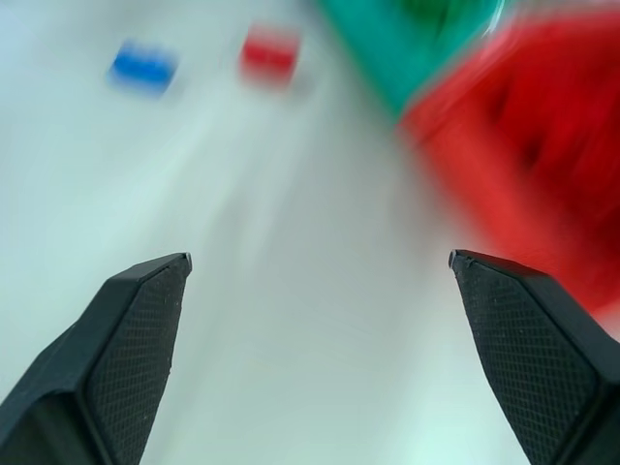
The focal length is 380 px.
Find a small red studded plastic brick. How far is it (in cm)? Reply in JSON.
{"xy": [269, 53], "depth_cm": 23.2}
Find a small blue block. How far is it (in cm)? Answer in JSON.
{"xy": [147, 67], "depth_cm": 22.0}
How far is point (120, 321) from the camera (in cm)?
6.4
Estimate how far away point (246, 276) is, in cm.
17.4
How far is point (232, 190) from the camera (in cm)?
19.9
